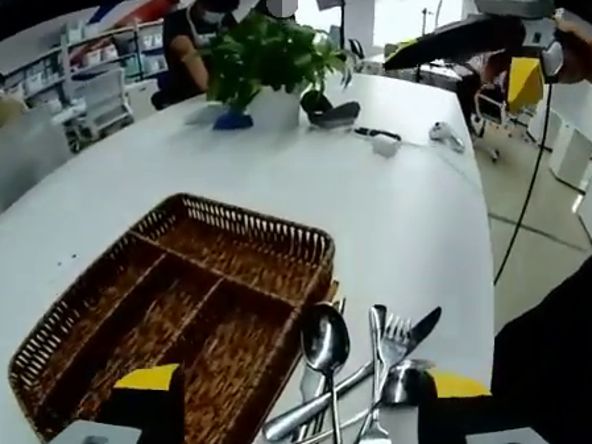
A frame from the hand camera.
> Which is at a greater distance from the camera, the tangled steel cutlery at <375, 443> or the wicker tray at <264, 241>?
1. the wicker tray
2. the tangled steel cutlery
1.
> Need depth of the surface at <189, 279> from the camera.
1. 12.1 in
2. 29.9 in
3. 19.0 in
1.
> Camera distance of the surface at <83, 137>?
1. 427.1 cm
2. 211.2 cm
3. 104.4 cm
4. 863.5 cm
2.
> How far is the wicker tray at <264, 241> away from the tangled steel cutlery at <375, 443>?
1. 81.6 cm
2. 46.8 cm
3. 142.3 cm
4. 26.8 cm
4.
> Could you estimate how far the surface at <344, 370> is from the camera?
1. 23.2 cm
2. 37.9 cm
1.
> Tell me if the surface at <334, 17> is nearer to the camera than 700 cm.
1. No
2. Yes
2.
